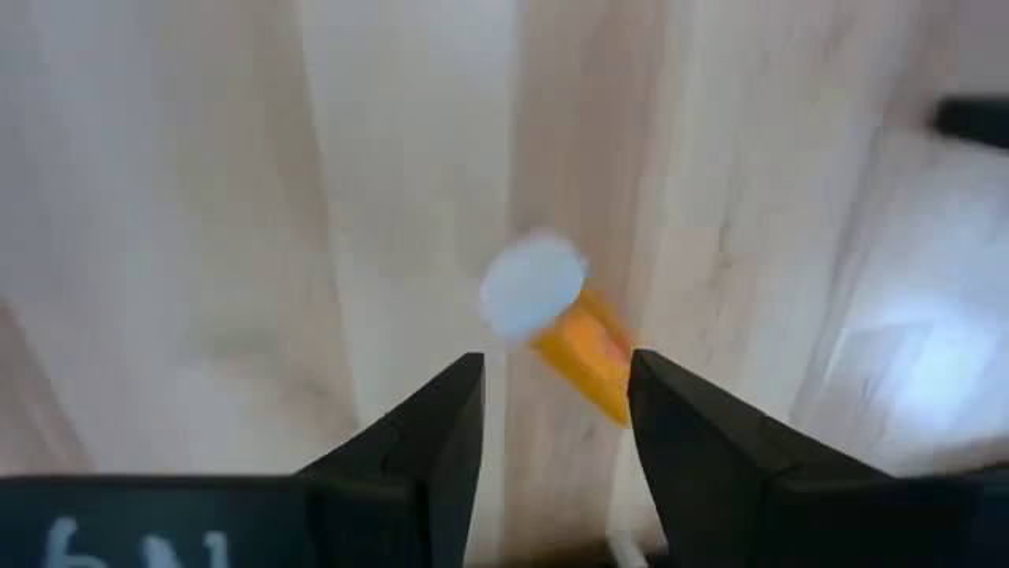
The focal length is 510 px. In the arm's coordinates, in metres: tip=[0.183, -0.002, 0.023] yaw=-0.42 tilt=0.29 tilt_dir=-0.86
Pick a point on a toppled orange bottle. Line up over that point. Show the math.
Toppled orange bottle: pixel (580, 351)
Where the gripper would land: (519, 303)
Gap right in the image ≈ 0.017 m
Gap up in the image ≈ -0.016 m
Image right, in the arm's axes = (cos(yaw), sin(yaw)) = (cos(-0.42), sin(-0.42)) = (0.913, -0.408)
Image up, in the arm's axes = (-sin(yaw), cos(yaw)) = (0.408, 0.913)
Move = gap right · image right + gap up · image up = 0.017 · (0.913, -0.408) + (-0.016) · (0.408, 0.913) = (0.009, -0.022) m
New position = tip + move = (0.183, -0.002) + (0.009, -0.022) = (0.192, -0.024) m
Length of the move = √(0.009² + (-0.022)²) = 0.024 m
Lined up already (within 0.02 m)? 0.024 ≥ 0.02, so no
